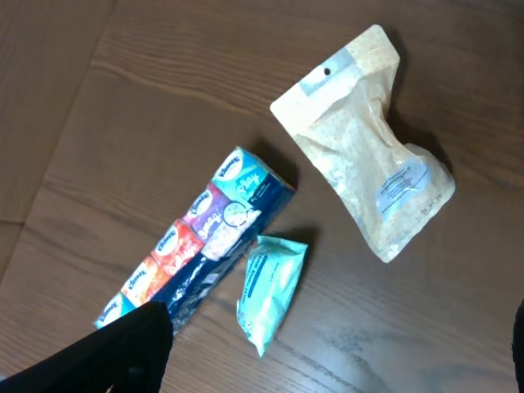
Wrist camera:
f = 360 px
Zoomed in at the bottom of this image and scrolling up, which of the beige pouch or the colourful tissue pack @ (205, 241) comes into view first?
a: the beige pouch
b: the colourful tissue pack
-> b
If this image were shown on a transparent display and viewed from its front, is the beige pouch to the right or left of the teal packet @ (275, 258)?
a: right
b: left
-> a
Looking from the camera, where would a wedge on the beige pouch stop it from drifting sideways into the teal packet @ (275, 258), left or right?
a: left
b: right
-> a
